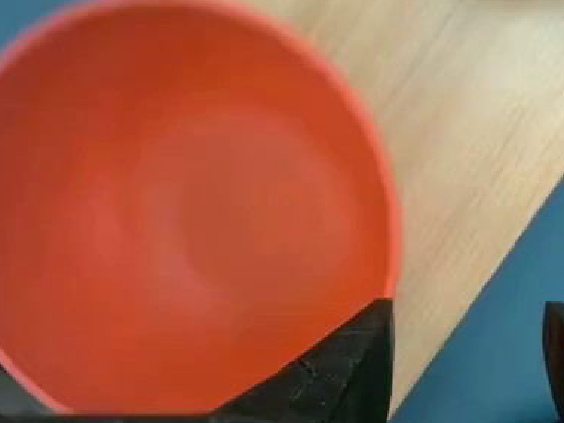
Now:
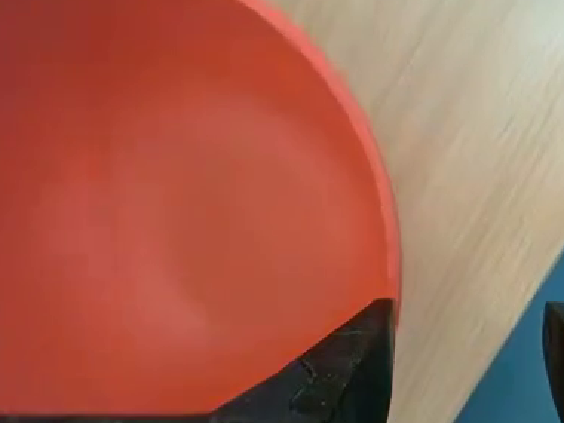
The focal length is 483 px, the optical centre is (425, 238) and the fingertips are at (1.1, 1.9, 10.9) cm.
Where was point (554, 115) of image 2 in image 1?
[509, 145]
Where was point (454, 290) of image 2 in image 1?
[423, 277]
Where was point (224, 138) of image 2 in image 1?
[240, 142]
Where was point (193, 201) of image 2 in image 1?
[206, 192]
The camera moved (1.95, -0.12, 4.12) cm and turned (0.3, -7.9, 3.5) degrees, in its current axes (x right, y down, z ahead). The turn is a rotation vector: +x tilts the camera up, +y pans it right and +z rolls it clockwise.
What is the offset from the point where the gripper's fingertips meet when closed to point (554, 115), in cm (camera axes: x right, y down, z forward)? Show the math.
Match in image 1: (509, 145)
Lens distortion: small
With the camera's turn undone = (509, 145) rotated by (-0.3, 7.9, -3.5) degrees = (574, 137)
Disparity in y = 137 - 115 = 22 px
Pixels from centre = 137 - 238 = -101 px
Depth = (focal length · move down - pixels from centre · move ahead) / disparity = (483 · (-0.12) - (-101) · 4.12) / 22 = (-57.96 - (-416.12)) / 22 = 358.16 / 22 = 16.3 cm
Right of the camera = (x - centre x) · depth / focal length = (554 - 425) · 16.3 / 483 = 4.4 cm
Down from the camera = (y - centre y) · depth / focal length = (115 - 238) · 16.3 / 483 = -4.2 cm
Offset = (right, down, depth) - fingertips = (4.4, -4.2, 16.3) - (1.1, 1.9, 10.9) = (3.3, -6.1, 5.4) cm
Between the fingers? no
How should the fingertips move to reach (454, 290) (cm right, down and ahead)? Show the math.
Match in image 1: (423, 277)
Lens distortion: small
With the camera's turn undone = (423, 277) rotated by (-0.3, 7.9, -3.5) degrees = (492, 278)
Disparity in x = 492 - 454 = 38 px
Pixels from centre = 492 - 425 = 67 px
Depth = (focal length · move right - pixels from centre · move ahead) / disparity = (483 · 1.95 - 67 · 4.12) / 38 = (941.85 - 276.04) / 38 = 665.81 / 38 = 17.5 cm
Right of the camera = (x - centre x) · depth / focal length = (454 - 425) · 17.5 / 483 = 1.1 cm
Down from the camera = (y - centre y) · depth / focal length = (290 - 238) · 17.5 / 483 = 1.9 cm
Offset = (right, down, depth) - fingertips = (1.1, 1.9, 17.5) - (1.1, 1.9, 10.9) = (0.0, 0.0, 6.6) cm
Between the fingers? no
